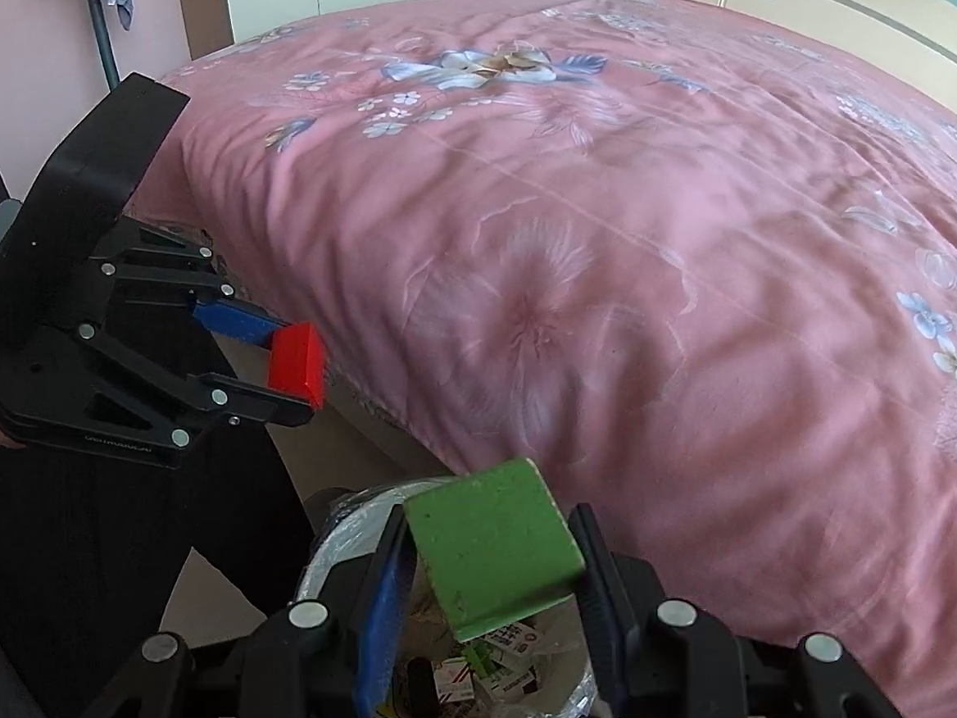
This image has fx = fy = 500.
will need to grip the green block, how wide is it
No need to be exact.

29 millimetres

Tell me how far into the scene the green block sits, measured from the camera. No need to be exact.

97 millimetres

